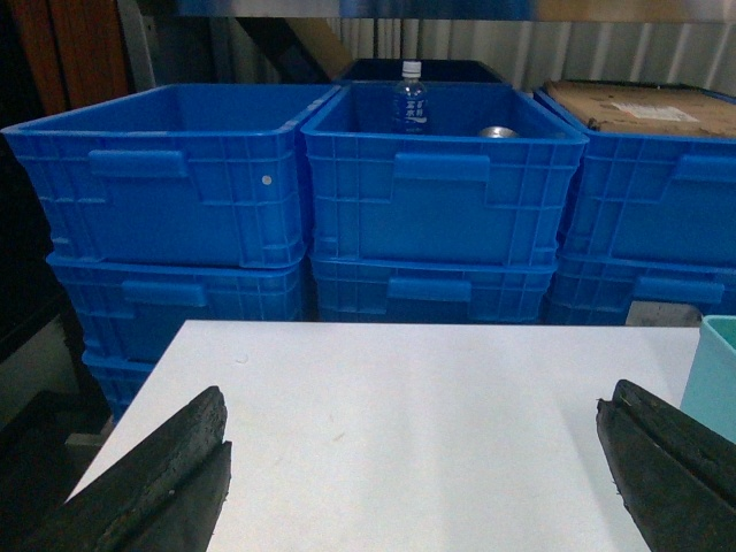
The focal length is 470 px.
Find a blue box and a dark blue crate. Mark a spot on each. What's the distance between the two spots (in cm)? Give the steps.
Blue box: pixel (185, 173), depth ≈ 49.7 cm
Dark blue crate: pixel (131, 307), depth ≈ 59.6 cm
Gap across the image ≈ 18.5 cm
Depth gap = 59.6 − 49.7 = 9.9 cm
Straight-line distance = √(gap across the image² + depth gap²) = √(18.5² + 9.9²) = 21.0 cm
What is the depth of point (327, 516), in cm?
34.8
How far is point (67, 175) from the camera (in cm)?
51.4
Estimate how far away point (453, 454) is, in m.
0.399
